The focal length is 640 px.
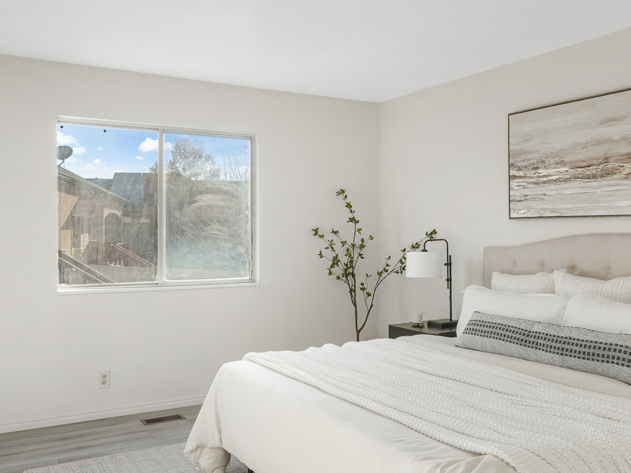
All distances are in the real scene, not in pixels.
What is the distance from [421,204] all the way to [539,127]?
1.32 m

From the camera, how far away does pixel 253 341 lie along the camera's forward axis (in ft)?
17.0

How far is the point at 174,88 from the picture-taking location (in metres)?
4.84

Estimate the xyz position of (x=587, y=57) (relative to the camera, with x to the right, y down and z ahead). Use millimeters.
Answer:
(1664, -1096, 3915)

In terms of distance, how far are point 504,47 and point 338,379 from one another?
2435 millimetres

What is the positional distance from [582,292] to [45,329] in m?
3.44

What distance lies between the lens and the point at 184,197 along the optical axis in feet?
16.6

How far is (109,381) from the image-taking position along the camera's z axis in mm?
4561

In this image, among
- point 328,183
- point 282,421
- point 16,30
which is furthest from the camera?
point 328,183

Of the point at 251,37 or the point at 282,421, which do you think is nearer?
the point at 282,421

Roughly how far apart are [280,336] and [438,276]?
1435mm

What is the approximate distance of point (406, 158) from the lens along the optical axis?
5458mm

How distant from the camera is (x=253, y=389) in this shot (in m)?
3.05

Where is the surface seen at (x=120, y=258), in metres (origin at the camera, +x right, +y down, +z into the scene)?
(-1.45, 0.16, 4.78)

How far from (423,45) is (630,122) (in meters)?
1.31

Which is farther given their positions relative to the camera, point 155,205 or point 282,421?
point 155,205

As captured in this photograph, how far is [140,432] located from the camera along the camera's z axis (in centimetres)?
420

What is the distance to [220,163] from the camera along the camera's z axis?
5191mm

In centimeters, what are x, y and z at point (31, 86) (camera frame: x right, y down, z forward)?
(-190, -101, 432)

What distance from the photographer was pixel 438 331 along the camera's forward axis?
15.0ft

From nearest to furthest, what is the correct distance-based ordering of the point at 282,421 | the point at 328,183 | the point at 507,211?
1. the point at 282,421
2. the point at 507,211
3. the point at 328,183

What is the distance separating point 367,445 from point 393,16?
7.67 ft

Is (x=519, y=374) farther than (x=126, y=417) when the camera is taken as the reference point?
No
